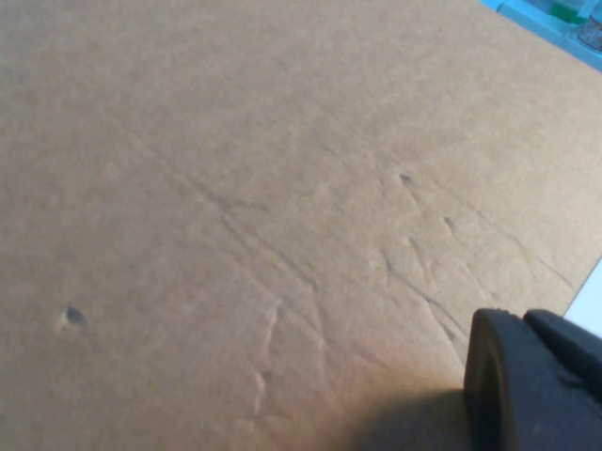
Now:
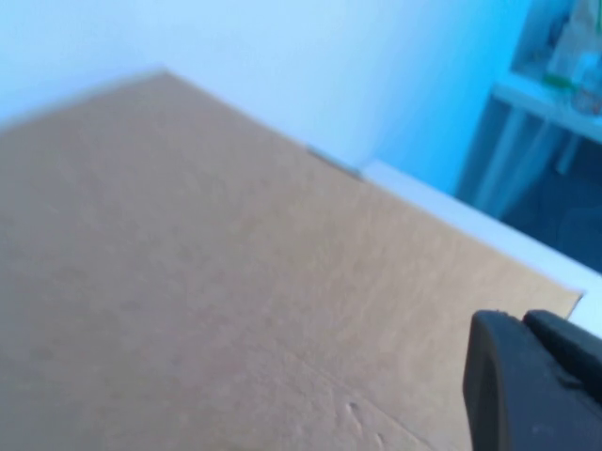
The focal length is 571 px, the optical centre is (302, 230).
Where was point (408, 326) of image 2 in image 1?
[500, 133]
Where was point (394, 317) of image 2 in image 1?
[480, 120]
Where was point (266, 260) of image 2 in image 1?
[298, 31]
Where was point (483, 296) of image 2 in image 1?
[589, 115]
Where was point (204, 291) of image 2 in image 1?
[210, 48]
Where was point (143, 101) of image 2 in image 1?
out of view
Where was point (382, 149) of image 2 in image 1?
hidden
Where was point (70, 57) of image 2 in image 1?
out of view
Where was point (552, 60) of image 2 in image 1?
out of view
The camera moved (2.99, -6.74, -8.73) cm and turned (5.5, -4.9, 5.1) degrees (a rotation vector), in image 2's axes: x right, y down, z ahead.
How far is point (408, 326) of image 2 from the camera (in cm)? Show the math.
Match in image 1: (500, 133)
Lens distortion: small
Corrected for the turn = (500, 133) rotated by (-5.5, 4.9, -5.1) degrees = (546, 167)
Shift in y = 167 - 326 = -159 px
Pixels from centre = 167 - 230 = -63 px
Depth = (focal length * move down - pixels from centre * move ahead) / shift = (571 * (-6.74) - (-63) * (-8.73)) / (-159) = (-3848.54 - 549.99) / (-159) = -4398.53 / (-159) = 27.7 cm
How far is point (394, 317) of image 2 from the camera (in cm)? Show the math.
Match in image 1: (480, 120)
Lens distortion: small
Corrected for the turn = (480, 120) rotated by (-5.5, 4.9, -5.1) degrees = (524, 156)
Shift in y = 156 - 317 = -161 px
Pixels from centre = 156 - 230 = -74 px
Depth = (focal length * move down - pixels from centre * move ahead) / shift = (571 * (-6.74) - (-74) * (-8.73)) / (-161) = (-3848.54 - 646.02) / (-161) = -4494.56 / (-161) = 27.9 cm
